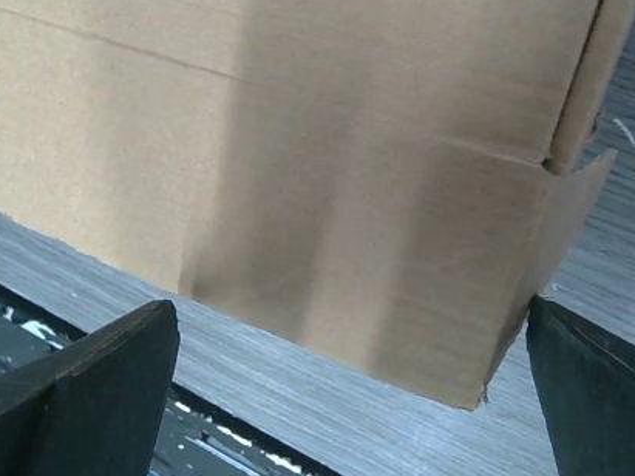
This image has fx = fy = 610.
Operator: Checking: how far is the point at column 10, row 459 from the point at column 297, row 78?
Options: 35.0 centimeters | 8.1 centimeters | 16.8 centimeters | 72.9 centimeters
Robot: 8.1 centimeters
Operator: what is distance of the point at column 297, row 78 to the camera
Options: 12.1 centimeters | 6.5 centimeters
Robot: 12.1 centimeters
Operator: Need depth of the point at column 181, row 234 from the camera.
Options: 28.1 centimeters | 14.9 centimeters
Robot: 14.9 centimeters
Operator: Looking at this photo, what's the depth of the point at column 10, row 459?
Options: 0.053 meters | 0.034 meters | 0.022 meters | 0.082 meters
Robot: 0.082 meters
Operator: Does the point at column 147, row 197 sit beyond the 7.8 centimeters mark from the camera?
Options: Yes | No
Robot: Yes
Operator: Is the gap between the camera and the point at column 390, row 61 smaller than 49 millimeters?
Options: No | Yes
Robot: No
